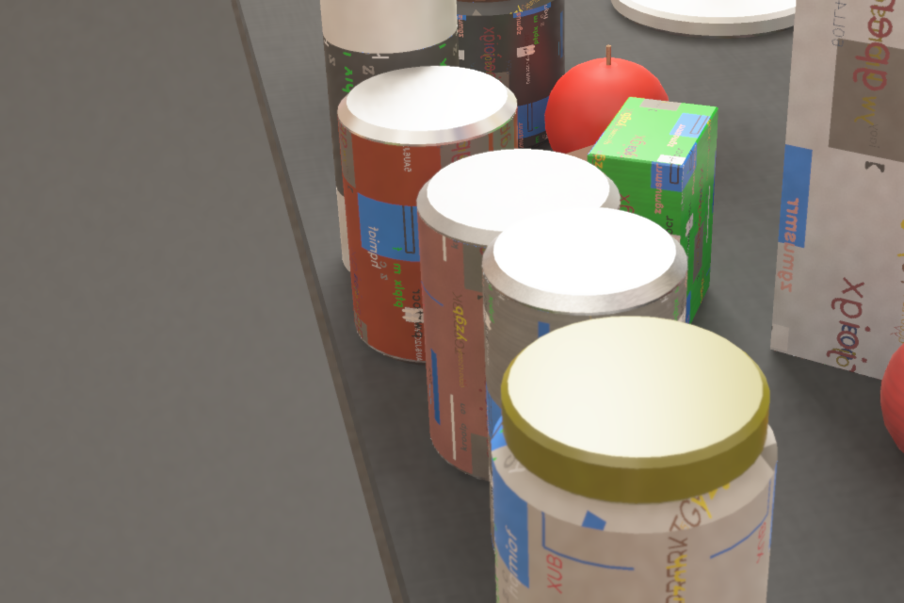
Input: The jar at x=633, y=467 is how far from the camera?
A. 0.77 meters
B. 2.93 meters
C. 0.39 meters
D. 1.50 meters
Output: C.
Input: Quick one: the spot at pixel x=189, y=372 or the spot at pixel x=903, y=40, which is farther out from the camera?
A. the spot at pixel x=903, y=40
B. the spot at pixel x=189, y=372
Output: B.
Input: Is the spot at pixel x=493, y=168 more in the foreground than the spot at pixel x=299, y=368?
A. No
B. Yes
Output: B.
Input: What's the spatial distance between the jar at x=633, y=467 and the spot at pixel x=137, y=335?
A. 0.66 meters
B. 1.15 meters
C. 2.01 meters
Output: C.
Input: Give me the range from the camera to the spot at pixel x=633, y=532.
A. 0.73 meters
B. 0.40 meters
C. 0.12 meters
D. 0.22 meters
Output: B.
